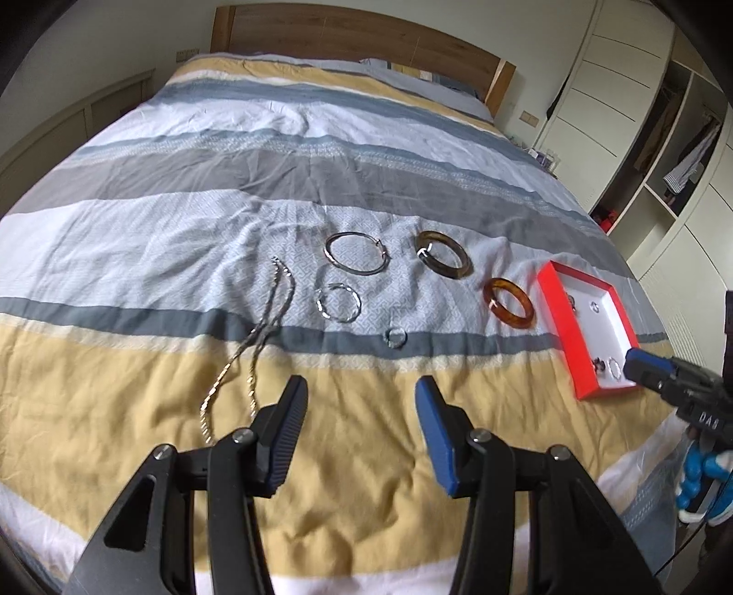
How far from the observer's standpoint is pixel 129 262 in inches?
8.17

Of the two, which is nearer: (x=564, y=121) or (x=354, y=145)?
(x=354, y=145)

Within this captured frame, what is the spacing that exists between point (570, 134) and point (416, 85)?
118.0cm

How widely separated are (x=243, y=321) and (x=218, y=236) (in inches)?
4.33

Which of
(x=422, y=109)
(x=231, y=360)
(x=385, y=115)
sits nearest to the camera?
(x=231, y=360)

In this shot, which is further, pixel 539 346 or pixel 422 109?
pixel 422 109

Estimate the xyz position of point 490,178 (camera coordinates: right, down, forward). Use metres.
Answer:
(0.305, -0.312, 0.573)

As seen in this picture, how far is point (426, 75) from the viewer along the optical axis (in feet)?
3.88

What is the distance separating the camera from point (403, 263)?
0.992 ft

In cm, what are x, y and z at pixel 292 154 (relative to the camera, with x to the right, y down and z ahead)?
(-11.8, -25.9, 41.0)

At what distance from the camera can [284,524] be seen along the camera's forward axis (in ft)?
0.44

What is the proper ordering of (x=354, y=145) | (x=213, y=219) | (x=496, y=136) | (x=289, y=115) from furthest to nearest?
(x=496, y=136)
(x=289, y=115)
(x=354, y=145)
(x=213, y=219)

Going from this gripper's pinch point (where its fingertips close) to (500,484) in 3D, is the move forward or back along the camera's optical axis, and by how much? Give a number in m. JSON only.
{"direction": "back", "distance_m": 0.075}

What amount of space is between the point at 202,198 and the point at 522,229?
0.52 metres

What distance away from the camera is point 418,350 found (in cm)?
24.1

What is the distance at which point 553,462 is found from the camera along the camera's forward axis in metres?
0.06

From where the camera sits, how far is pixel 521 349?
273mm

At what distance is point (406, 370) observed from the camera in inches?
8.94

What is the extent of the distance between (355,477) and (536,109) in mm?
2392

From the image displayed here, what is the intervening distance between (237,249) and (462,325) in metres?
0.23

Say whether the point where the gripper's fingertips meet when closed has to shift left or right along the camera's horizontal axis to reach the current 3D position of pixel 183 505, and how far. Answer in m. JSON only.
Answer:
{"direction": "left", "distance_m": 0.051}

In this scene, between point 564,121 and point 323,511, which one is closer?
point 323,511

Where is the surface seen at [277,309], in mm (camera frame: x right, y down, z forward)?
(-71, 1, 229)

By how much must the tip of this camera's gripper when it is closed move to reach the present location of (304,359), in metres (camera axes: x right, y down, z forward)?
(-0.044, 0.004, 0.079)

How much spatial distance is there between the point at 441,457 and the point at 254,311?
7.39 inches

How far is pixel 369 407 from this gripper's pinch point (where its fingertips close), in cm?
7.6

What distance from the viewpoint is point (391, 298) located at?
26.8 centimetres
